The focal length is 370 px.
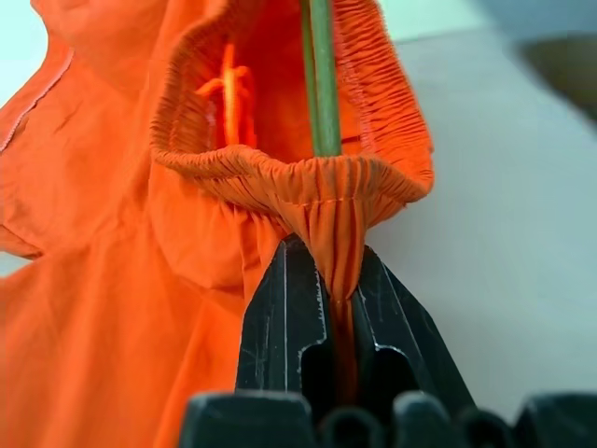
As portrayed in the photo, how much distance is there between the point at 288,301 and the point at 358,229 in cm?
1.8

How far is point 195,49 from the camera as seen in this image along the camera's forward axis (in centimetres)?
13.0

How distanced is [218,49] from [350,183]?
0.304ft

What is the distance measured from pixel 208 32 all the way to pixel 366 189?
0.315ft

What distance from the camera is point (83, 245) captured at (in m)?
0.217

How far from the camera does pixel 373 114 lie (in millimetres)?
139

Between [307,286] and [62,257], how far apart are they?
200 mm

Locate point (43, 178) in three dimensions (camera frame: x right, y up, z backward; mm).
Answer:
(-172, 30, -252)

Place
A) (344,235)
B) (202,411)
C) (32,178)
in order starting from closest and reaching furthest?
(202,411), (344,235), (32,178)

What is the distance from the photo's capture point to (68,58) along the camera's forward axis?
29.5 cm

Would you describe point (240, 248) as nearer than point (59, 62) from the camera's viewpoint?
Yes

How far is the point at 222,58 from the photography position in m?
0.131

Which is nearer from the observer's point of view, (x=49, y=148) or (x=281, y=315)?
(x=281, y=315)

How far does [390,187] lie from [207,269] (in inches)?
2.77

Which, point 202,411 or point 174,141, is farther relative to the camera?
point 174,141

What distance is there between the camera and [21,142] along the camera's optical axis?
276 millimetres

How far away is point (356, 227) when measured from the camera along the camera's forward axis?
0.068 m

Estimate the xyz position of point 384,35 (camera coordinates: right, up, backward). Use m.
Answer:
(0.036, 0.072, -0.139)

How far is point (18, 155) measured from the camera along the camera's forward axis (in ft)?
0.885

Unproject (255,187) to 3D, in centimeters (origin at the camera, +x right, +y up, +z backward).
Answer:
(-0.8, 0.8, -8.2)

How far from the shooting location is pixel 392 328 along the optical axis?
0.204 feet

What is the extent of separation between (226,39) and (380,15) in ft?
0.193

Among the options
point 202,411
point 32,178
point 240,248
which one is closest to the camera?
point 202,411
